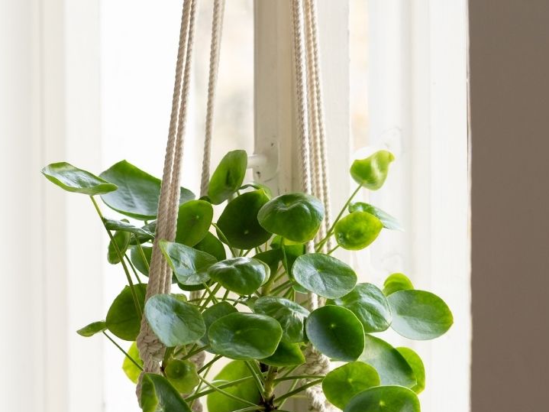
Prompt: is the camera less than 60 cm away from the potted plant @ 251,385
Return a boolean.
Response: false

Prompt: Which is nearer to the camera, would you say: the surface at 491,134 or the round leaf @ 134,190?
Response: surface at 491,134

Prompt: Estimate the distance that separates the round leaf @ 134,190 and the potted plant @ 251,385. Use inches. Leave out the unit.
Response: 7.0

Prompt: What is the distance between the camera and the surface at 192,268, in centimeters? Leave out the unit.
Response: 99.7

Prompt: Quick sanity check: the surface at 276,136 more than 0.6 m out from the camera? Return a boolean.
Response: true

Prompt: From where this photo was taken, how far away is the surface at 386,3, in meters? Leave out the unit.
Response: 1.271

